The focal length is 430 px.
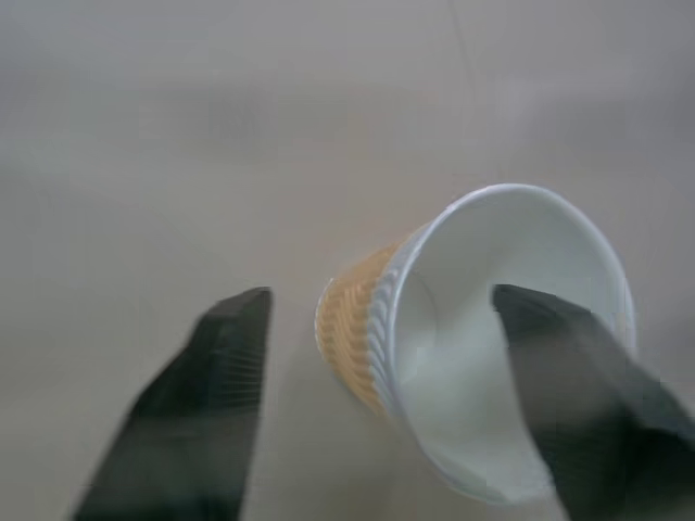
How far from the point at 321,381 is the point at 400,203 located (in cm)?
8.4

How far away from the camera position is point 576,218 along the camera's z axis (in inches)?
4.43

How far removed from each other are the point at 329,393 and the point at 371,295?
2.48 inches

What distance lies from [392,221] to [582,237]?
8.8cm

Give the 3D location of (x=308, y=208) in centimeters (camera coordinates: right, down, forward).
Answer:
(-1.4, -2.1, 17.5)

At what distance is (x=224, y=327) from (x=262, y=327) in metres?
0.02

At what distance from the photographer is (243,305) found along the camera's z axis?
8.3 cm

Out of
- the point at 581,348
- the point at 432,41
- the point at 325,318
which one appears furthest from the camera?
the point at 432,41

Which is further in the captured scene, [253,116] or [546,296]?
[253,116]

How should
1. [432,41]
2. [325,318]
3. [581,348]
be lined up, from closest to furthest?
[581,348], [325,318], [432,41]

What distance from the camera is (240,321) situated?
7.8 centimetres

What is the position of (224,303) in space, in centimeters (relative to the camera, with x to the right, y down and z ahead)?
(-2.4, 0.8, 8.8)

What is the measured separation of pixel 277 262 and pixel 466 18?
160 mm

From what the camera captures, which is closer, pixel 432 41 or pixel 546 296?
pixel 546 296

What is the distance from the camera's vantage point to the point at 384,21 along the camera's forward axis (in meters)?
0.20

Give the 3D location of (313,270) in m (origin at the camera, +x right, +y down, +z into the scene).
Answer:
(-0.012, 0.004, 0.172)

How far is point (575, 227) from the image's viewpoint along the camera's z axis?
11.1 centimetres

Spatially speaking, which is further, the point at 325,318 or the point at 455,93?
the point at 455,93

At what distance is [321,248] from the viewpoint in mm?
175

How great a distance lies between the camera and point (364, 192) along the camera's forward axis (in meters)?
0.18

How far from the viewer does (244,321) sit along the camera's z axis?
0.08 meters

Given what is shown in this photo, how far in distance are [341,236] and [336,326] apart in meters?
0.05

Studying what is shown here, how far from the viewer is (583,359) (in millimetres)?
68
